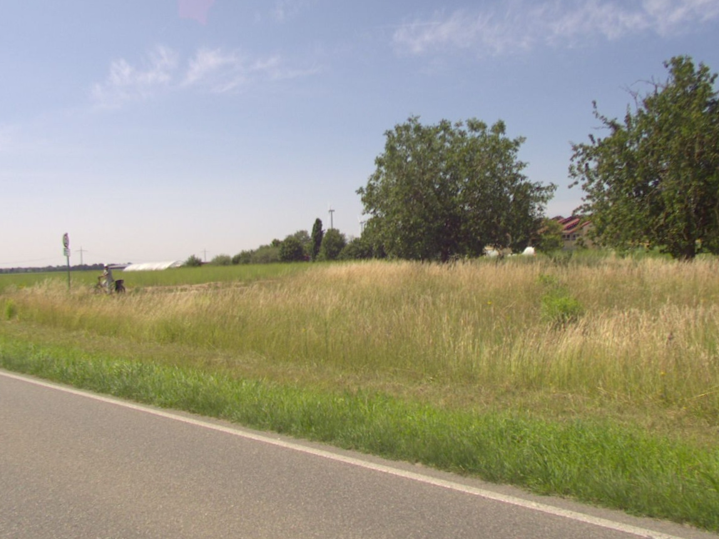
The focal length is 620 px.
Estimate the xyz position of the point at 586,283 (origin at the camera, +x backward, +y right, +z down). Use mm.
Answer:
(-17851, 6451, 387)

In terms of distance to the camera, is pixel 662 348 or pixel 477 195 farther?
pixel 477 195

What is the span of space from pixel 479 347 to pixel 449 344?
0.52 m

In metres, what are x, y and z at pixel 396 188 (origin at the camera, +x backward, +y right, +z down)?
(-34.85, 2.07, -4.41)

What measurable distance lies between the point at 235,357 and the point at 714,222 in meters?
19.3

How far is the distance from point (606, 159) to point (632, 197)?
1.75 metres

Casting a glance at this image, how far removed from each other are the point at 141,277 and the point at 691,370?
1596 inches

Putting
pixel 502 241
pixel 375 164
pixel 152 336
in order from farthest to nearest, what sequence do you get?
1. pixel 375 164
2. pixel 502 241
3. pixel 152 336

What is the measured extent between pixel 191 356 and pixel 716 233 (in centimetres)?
1749

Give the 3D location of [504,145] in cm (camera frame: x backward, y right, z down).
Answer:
(-2881, 670, -556)

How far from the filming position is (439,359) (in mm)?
9813

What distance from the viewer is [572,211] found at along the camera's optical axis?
26.1 meters

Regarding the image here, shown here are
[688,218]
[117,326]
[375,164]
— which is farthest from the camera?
[375,164]

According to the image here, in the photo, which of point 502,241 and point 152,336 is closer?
point 152,336

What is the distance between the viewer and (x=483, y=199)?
29717mm

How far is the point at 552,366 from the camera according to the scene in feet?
28.9

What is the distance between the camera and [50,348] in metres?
13.1

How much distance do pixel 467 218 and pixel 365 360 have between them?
811 inches

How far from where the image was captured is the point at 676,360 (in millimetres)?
7743

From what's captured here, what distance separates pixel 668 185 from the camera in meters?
23.4

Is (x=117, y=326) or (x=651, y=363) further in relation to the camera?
(x=117, y=326)

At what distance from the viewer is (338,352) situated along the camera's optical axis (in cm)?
1109

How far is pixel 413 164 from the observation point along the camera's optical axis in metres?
30.1
